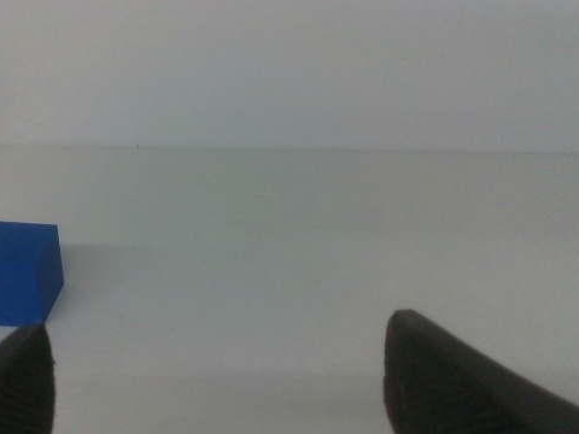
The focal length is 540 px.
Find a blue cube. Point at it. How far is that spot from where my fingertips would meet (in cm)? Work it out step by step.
Where the fingertips would meet: pixel (229, 351), depth: about 11.9 cm
Blue cube: pixel (9, 258), depth: about 34.4 cm
Ahead = object depth - fingertip depth = 34.4 - 11.9 = 22.5 cm
Right of the fingertips: about -13.1 cm
Down from the fingertips: about -0.4 cm
Total distance = sqrt(ahead^2 + right^2 + down^2) = sqrt(22.5^2 + (-13.1)^2 + (-0.4)^2) = 26.0 cm
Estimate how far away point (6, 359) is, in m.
0.095
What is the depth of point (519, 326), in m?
0.373
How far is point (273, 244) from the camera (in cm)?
46.0
